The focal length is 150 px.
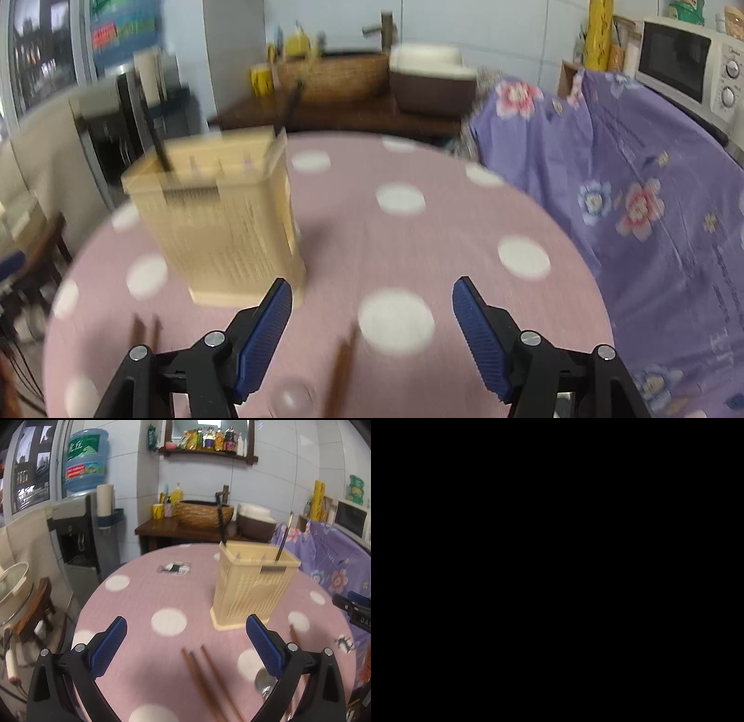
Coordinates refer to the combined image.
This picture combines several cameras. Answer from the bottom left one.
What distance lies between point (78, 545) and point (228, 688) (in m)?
0.927

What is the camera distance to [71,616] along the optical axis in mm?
851

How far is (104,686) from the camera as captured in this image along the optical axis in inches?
6.13

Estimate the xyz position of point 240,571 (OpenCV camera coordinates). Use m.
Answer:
(0.077, 0.000, 0.199)

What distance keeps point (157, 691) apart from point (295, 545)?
3.079ft

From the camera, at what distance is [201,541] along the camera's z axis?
847 mm

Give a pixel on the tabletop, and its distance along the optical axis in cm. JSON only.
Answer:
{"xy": [142, 595], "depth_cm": 35.3}

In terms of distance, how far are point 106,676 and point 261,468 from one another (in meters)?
1.456

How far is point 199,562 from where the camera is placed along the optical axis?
0.509m

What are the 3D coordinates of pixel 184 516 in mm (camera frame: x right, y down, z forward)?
(-8, -321, 832)

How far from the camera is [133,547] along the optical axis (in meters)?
0.975

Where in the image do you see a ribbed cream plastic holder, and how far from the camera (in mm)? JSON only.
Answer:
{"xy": [249, 586], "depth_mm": 217}

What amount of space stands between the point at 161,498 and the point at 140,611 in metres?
1.039

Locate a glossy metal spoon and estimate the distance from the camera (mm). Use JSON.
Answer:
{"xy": [264, 680], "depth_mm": 167}

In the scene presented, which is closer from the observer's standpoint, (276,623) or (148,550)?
(276,623)

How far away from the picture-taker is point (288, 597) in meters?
0.363

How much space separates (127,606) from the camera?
317 mm

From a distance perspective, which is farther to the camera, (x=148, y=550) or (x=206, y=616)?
(x=148, y=550)

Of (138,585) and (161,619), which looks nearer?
(161,619)

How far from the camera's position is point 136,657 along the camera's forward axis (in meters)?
0.215
